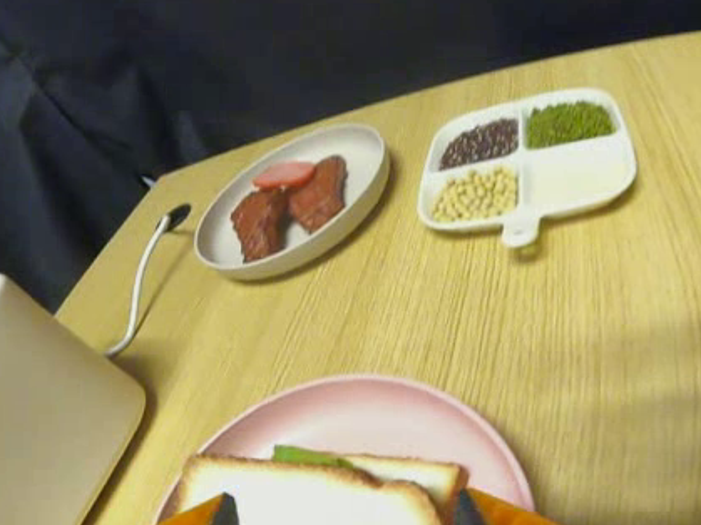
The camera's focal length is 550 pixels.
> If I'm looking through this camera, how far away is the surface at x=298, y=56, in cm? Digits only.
73.8
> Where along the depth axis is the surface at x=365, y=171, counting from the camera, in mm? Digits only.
493
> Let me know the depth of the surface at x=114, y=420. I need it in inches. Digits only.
13.5
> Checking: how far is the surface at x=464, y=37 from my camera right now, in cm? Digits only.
60.9
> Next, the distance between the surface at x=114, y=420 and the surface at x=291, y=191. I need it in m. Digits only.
0.278
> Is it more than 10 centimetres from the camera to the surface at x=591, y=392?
yes
